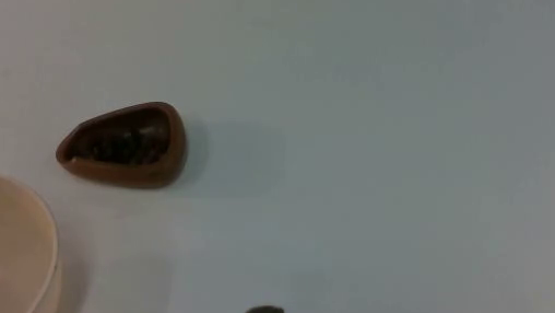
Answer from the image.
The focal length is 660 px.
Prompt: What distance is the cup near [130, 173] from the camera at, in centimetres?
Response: 48.6 cm.

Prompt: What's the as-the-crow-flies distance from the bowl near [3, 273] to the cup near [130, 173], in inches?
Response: Somewhere around 4.2 in.

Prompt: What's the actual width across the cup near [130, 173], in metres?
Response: It measures about 0.062 m.

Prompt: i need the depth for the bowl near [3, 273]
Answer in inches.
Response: 17.8 in from the camera.

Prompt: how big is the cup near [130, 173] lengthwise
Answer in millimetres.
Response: close to 95 mm

